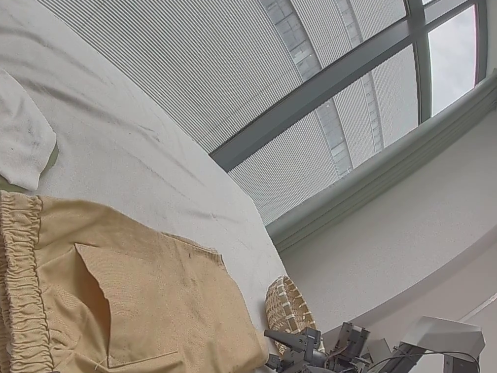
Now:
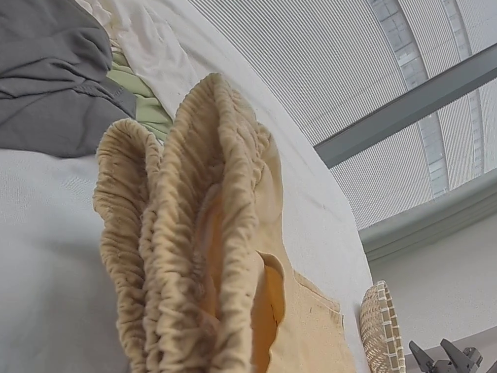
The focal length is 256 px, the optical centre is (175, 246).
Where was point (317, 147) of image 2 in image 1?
[215, 152]
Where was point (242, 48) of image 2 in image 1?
[129, 66]
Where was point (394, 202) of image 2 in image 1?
[298, 192]
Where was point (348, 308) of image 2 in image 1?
[252, 305]
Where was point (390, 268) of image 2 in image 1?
[303, 252]
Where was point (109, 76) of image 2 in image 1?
out of view
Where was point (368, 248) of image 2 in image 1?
[279, 239]
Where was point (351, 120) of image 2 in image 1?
[245, 123]
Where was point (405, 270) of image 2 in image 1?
[319, 251]
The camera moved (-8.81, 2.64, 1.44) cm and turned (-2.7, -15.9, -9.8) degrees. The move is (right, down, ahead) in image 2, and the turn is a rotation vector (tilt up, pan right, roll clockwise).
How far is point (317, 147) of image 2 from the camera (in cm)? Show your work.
Same point in image 1: (215, 152)
Lens distortion: too large to triangulate
Estimated depth ≈ 132.4 cm
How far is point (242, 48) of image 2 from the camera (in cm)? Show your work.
Same point in image 1: (129, 66)
Lens distortion: too large to triangulate
Estimated depth ≈ 95.5 cm
